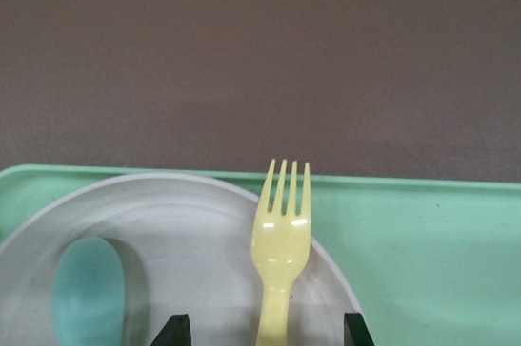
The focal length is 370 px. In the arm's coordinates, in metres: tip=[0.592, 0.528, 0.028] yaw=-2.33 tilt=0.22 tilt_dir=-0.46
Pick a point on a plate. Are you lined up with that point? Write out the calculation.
Plate: at (194, 241)
Where the gripper would land: (268, 325)
Gap right in the picture ≈ -0.040 m
Gap up in the picture ≈ 0.038 m
Picture right, in the arm's axes = (cos(yaw), sin(yaw)) = (cos(-2.33), sin(-2.33)) = (-0.688, -0.725)
Picture up, in the arm's axes = (-sin(yaw), cos(yaw)) = (0.725, -0.688)
Move = gap right × picture right + gap up × picture up = -0.040 × (-0.688, -0.725) + 0.038 × (0.725, -0.688) = (0.055, 0.003) m
Goal = tip + move = (0.592, 0.528) + (0.055, 0.003) = (0.647, 0.531) m
Length of the move = √(0.055² + 0.003²) = 0.055 m
Lined up (within 0.02 m)? 0.055 ≥ 0.02, so no
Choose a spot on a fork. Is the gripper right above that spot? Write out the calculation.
Fork: at (281, 278)
Where the gripper would land: (268, 325)
Gap right in the picture ≈ 0.007 m
Gap up in the picture ≈ 0.022 m
Picture right, in the arm's axes = (cos(yaw), sin(yaw)) = (cos(-2.33), sin(-2.33)) = (-0.688, -0.725)
Picture up, in the arm's axes = (-sin(yaw), cos(yaw)) = (0.725, -0.688)
Move = gap right × picture right + gap up × picture up = 0.007 × (-0.688, -0.725) + 0.022 × (0.725, -0.688) = (0.011, -0.020) m
Goal = tip + move = (0.592, 0.528) + (0.011, -0.020) = (0.603, 0.508) m
Length of the move = √(0.011² + (-0.020)²) = 0.023 m
Lined up (within 0.02 m)? 0.023 ≥ 0.02, so no
